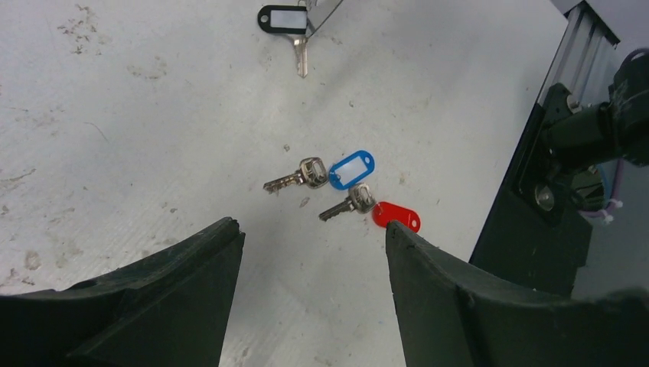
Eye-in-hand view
| the small silver blue-tagged key at (x=352, y=168) est. width | 2.2 cm |
| 3D distance between the small silver blue-tagged key at (x=352, y=168) and the black-tagged key at (x=285, y=18) | 13.3 cm |
